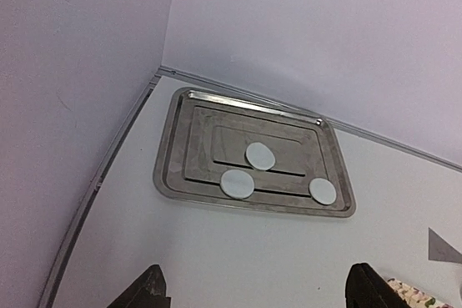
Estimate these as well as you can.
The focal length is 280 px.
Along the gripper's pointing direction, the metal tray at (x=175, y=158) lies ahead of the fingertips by 0.324 m.
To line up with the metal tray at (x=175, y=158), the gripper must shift left.
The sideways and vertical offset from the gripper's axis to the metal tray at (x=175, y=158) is 0.138 m to the left and 0.136 m down.
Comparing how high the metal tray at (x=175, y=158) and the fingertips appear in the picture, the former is higher.
